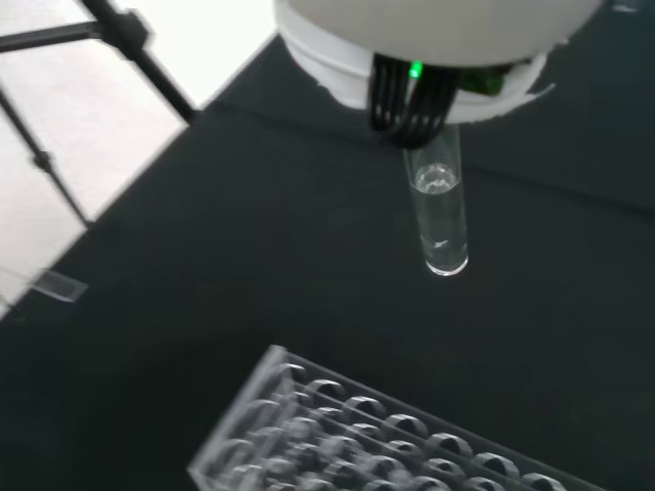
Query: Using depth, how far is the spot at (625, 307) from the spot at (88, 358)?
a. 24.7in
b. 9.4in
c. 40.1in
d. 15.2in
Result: d
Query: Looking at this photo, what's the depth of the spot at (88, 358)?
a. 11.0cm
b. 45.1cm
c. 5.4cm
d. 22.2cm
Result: b
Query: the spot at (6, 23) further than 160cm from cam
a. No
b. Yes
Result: b
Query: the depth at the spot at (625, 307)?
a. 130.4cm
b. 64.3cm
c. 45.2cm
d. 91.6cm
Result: c
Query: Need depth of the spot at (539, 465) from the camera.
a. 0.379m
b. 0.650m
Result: a
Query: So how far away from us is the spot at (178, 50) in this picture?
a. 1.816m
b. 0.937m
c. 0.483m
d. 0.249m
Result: a
